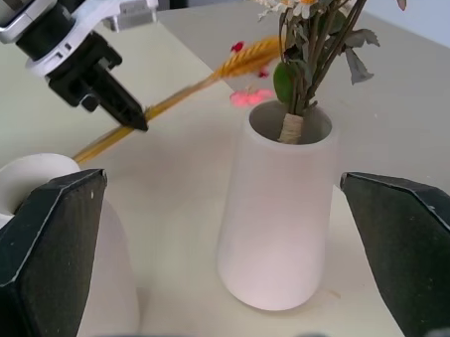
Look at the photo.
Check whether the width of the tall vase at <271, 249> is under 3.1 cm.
No.
